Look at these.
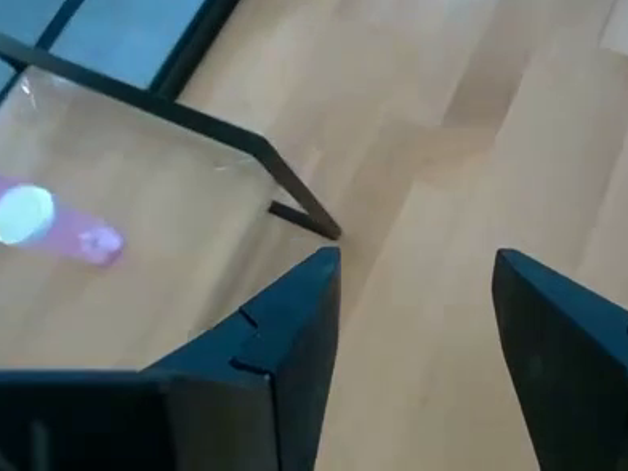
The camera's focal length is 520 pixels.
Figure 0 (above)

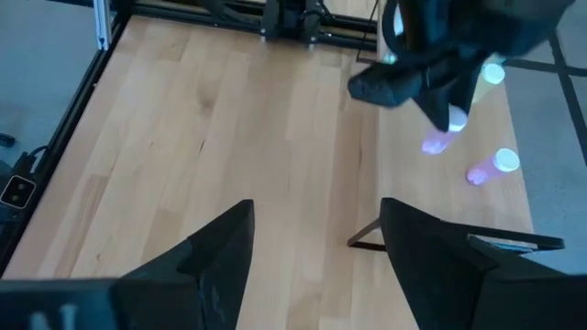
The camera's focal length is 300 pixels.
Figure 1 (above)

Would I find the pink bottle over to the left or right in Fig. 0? Left
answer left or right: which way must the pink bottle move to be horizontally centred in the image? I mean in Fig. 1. Left
